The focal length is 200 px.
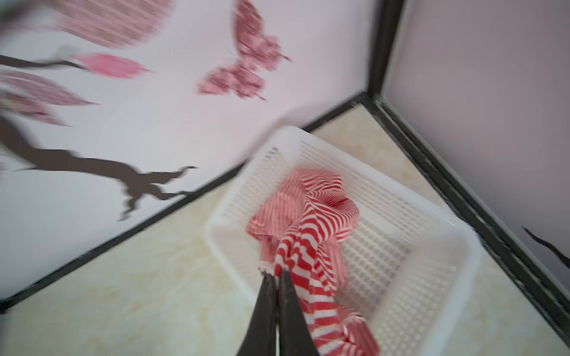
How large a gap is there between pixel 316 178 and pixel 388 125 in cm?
22.8

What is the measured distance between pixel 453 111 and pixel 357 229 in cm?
27.0

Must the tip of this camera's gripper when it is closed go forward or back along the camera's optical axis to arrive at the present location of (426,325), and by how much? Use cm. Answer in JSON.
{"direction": "forward", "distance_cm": 15.9}

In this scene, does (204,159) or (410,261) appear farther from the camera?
(204,159)

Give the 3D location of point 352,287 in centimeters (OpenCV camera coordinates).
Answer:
(13.5, 19.9, 36.2)

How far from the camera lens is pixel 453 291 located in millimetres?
247

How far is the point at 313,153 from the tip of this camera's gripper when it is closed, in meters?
0.323

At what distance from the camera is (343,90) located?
52.5 centimetres

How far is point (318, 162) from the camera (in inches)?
16.01

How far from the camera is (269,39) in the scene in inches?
13.97

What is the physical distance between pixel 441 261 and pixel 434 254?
0.069ft

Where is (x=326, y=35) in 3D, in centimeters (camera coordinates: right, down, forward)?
(9.5, -25.0, 39.5)

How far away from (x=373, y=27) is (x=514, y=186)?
0.372 meters

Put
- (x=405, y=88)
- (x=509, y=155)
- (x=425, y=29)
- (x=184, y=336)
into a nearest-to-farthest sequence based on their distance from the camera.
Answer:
(x=509, y=155) < (x=425, y=29) < (x=184, y=336) < (x=405, y=88)

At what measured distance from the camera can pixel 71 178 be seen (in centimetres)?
39.9

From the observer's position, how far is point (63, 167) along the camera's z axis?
37.4 cm

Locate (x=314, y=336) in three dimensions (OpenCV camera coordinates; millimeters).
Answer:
(31, 133, 170)

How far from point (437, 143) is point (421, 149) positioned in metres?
0.029

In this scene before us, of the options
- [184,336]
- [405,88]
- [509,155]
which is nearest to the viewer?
[509,155]

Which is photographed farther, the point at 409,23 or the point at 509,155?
the point at 409,23

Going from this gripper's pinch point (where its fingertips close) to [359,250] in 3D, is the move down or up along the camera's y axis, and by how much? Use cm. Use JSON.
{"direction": "down", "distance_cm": 9.1}

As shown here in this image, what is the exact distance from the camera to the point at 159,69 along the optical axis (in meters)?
0.319

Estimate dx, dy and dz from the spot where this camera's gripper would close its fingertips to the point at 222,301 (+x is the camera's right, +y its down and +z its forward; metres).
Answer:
(-0.115, 0.205, 0.321)

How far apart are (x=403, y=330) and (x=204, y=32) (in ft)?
1.647

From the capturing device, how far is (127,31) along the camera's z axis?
267mm

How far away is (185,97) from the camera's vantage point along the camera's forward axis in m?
0.371
